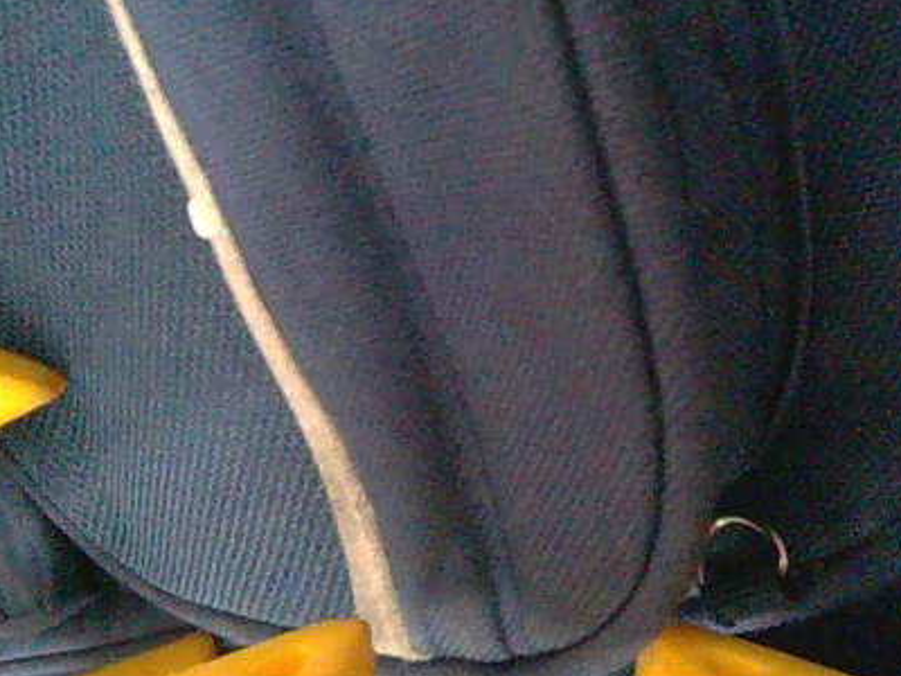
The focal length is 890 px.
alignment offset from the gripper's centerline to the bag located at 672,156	Right: 0.5 inches / up: 2.1 inches
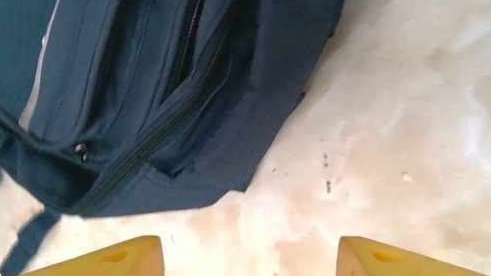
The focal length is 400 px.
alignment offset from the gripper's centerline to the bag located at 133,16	Left: 2.2 inches / up: 1.1 inches
